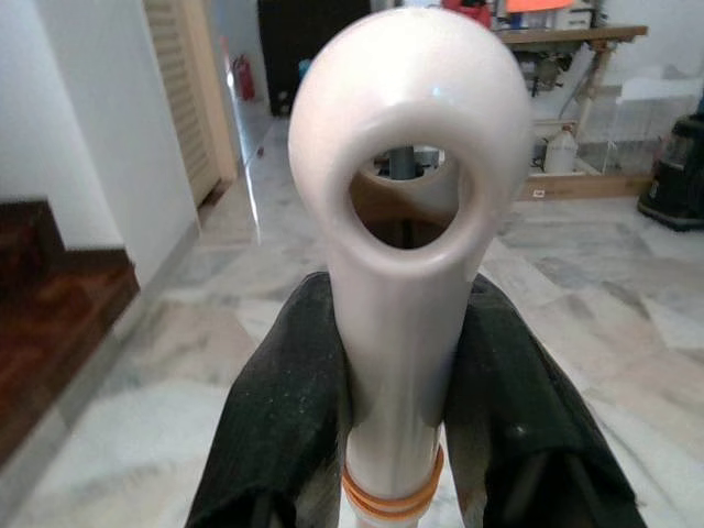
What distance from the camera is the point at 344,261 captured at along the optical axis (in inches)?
2.40

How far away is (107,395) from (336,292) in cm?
116.7

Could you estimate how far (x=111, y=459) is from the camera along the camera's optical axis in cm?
90.0

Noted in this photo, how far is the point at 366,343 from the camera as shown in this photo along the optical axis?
6.7cm

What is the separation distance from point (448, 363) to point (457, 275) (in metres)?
0.02

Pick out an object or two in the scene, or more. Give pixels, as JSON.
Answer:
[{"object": "broom handle", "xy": [406, 221]}]

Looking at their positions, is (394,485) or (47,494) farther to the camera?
(47,494)

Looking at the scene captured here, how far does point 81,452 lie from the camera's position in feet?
3.00

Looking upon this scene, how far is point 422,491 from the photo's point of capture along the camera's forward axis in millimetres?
99

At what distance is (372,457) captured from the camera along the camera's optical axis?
89 millimetres

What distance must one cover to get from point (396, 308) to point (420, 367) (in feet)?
0.04

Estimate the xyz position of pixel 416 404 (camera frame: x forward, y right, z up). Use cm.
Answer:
(7.6, 1.0, -2.4)

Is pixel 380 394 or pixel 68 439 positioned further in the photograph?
pixel 68 439

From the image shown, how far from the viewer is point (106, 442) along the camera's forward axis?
0.93 meters

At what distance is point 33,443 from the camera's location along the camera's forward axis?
86.6 cm

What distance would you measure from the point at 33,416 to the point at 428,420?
1050mm

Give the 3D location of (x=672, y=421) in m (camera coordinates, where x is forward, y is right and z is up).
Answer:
(0.902, 0.637, -0.320)

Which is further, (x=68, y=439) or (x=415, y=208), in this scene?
(x=68, y=439)
